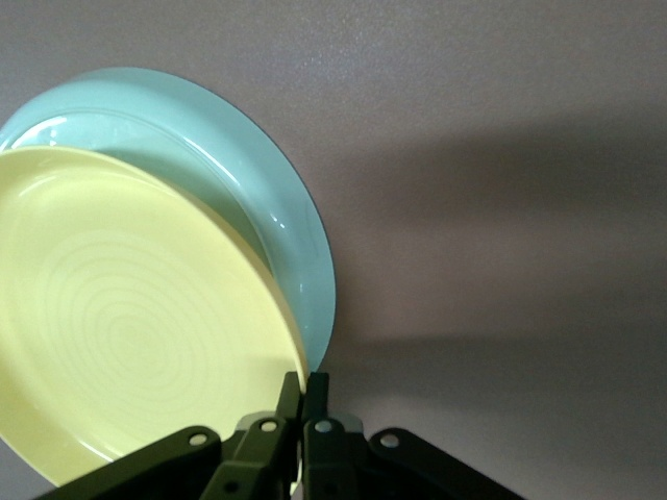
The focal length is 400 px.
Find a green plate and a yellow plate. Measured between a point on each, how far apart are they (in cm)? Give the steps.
Green plate: pixel (230, 168), depth ~ 14.6 cm
Yellow plate: pixel (126, 333), depth ~ 18.9 cm
Offset in the image plane ~ 9.2 cm
Depth offset = 18.9 - 14.6 = 4.3 cm
Total distance = sqrt(offset in the image plane**2 + depth offset**2) = sqrt(9.2**2 + 4.3**2) = 10.2 cm
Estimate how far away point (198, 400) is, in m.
0.19
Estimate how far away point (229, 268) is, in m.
0.15
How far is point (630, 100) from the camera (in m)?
0.12
